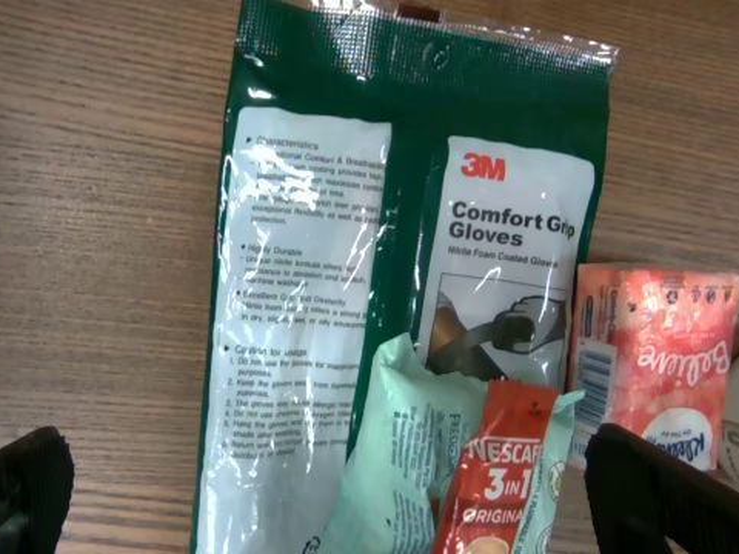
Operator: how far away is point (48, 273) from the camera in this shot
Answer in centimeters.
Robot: About 16.1 cm from the camera.
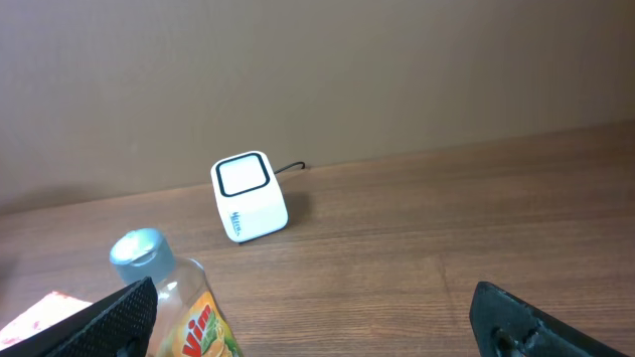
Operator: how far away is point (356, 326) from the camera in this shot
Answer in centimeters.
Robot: About 30.3 cm from the camera.
